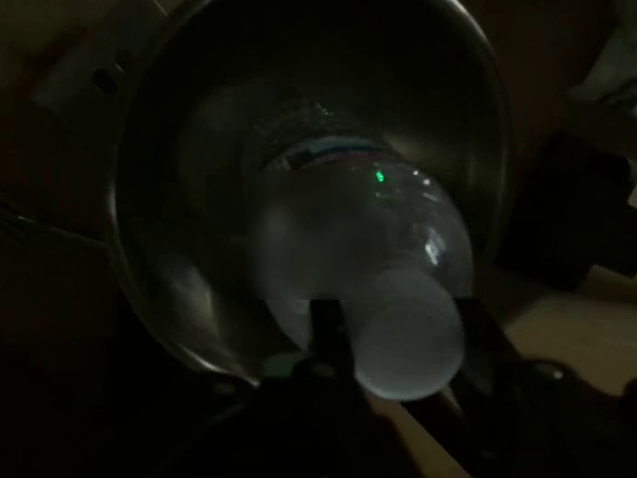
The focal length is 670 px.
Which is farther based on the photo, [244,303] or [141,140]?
[244,303]

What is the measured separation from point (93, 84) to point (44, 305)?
0.144 metres

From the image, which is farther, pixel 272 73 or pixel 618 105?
pixel 618 105

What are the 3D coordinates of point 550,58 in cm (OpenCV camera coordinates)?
(15.3, -11.9, 46.7)

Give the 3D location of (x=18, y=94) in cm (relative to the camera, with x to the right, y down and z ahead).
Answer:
(-17.3, -8.4, 38.3)

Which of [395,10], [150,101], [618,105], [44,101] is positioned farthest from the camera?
[618,105]

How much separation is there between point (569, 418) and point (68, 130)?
0.352 m

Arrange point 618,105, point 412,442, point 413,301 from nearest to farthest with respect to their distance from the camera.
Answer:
point 413,301, point 618,105, point 412,442

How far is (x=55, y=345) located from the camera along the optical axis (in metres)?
0.431

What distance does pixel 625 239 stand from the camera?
470 mm

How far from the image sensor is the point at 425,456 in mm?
534

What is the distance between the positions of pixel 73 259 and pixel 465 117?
0.250m

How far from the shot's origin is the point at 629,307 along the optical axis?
55.0 centimetres

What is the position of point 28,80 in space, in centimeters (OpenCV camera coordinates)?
(-16.7, -9.1, 38.2)

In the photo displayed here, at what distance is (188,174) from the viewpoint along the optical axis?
345mm

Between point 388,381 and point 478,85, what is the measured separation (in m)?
0.228

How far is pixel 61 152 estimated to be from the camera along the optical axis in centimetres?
39.8

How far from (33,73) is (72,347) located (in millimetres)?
175

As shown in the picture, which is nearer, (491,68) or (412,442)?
(491,68)

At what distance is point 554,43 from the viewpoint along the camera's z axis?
46.5cm

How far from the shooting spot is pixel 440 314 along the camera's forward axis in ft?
0.512

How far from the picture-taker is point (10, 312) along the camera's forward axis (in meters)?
0.417

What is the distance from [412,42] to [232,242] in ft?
0.451
